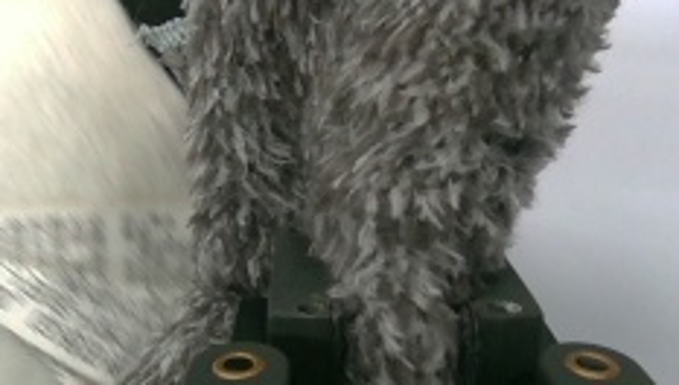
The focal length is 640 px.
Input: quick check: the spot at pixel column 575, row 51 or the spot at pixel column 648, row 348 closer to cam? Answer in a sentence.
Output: Between the spot at pixel column 648, row 348 and the spot at pixel column 575, row 51, the nearer to the camera turns out to be the spot at pixel column 575, row 51.
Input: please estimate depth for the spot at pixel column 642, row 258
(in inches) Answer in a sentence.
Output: The spot at pixel column 642, row 258 sits 7.5 inches from the camera.
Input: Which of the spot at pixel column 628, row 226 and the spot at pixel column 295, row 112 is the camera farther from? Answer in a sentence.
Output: In terms of distance to the camera, between the spot at pixel column 628, row 226 and the spot at pixel column 295, row 112 the larger belongs to the spot at pixel column 628, row 226.
